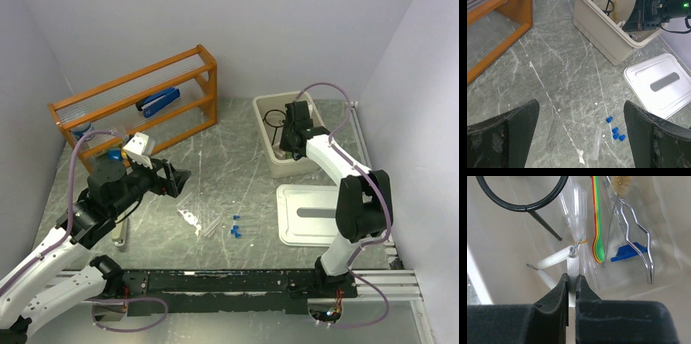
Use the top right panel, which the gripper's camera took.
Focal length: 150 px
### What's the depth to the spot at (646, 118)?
The spot at (646, 118) sits about 9.4 cm away.

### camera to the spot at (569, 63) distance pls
49.8 cm or so.

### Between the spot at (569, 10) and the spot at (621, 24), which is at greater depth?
That's the spot at (569, 10).

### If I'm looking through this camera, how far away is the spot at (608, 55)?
52.0 cm, roughly.

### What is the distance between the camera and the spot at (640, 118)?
Roughly 10.0 cm.

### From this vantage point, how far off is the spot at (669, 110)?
48.9 cm, roughly.

